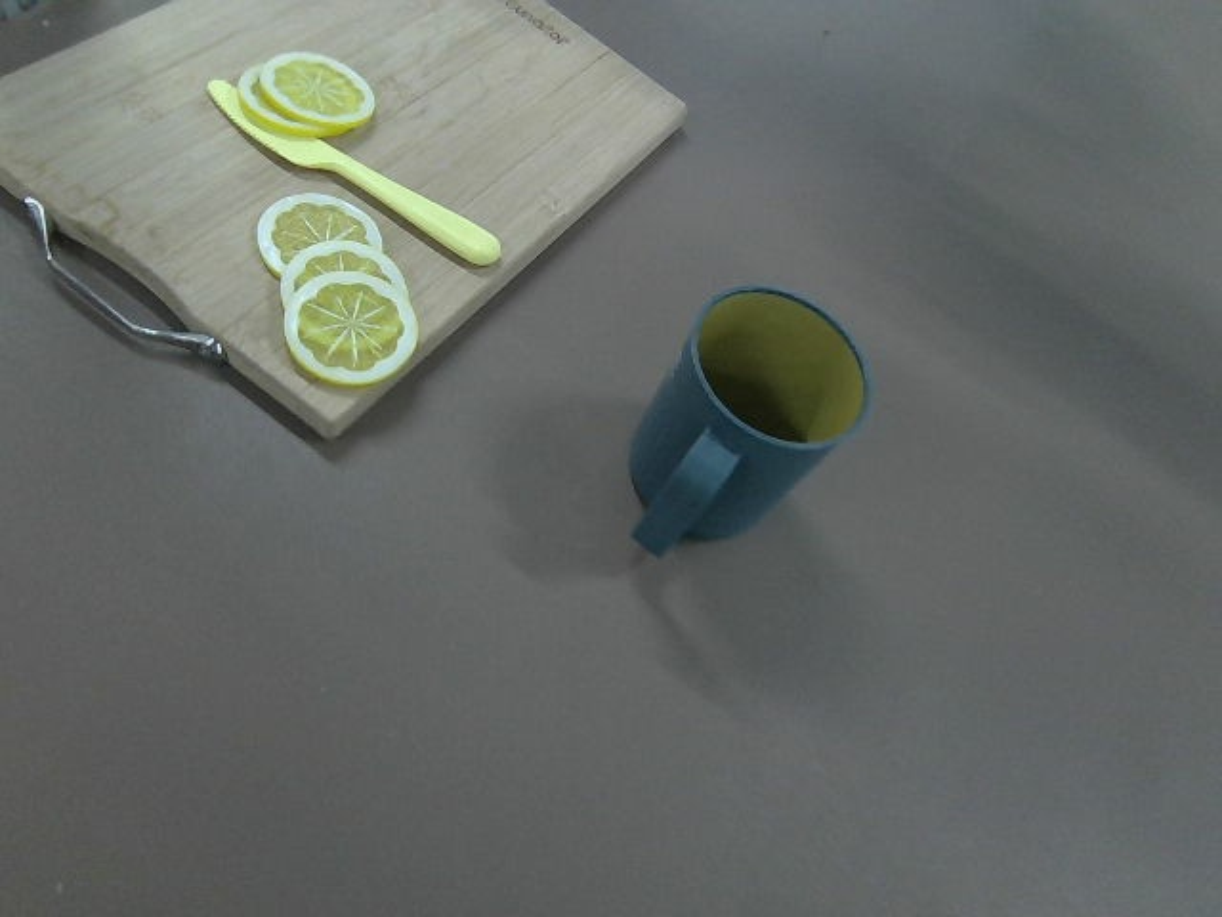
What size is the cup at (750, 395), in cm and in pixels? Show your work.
Real size ≈ 12.1 cm
Opposite edges: (639, 498), (833, 319)
Size in the image = √((833 − 639)² + (498 − 319)²) = 264 px
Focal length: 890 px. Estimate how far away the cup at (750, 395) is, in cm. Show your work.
Depth = focal length × real size / size in the image = 890 × 12.1 / 264 = 40.8 cm
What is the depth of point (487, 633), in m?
0.376
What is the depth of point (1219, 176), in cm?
76.8
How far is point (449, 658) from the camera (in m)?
0.366
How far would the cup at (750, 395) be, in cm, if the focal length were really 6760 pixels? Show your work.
Depth = focal length × real size / size in the image = 6760 × 12.1 / 264 = 309.8 cm
